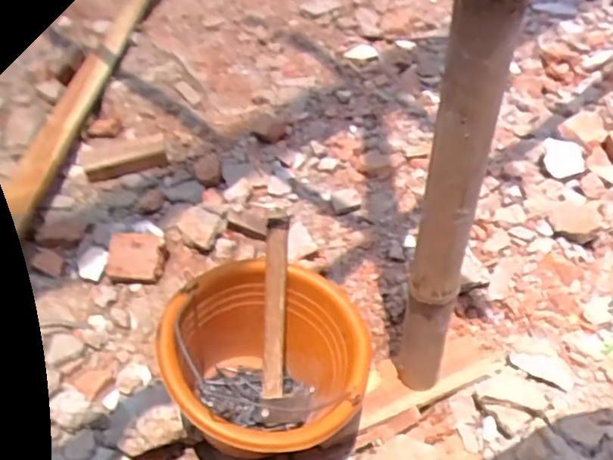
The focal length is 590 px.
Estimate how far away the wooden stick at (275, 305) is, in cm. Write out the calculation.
Edges: (277, 212), (271, 399)
Actual span: about 24.7 cm
Span in pixels = sqrt((277 - 271)^2 + (399 - 212)^2) = 187 px
Depth = focal length * actual span / span in pixels = 590 * 24.7 / 187 = 77.9 cm
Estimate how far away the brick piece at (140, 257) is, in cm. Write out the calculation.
Edges: (107, 257), (166, 257)
Actual span: about 10.5 cm
Span in pixels = 166 - 107 = 59 px
Depth = focal length * actual span / span in pixels = 590 * 10.5 / 59 = 105.0 cm
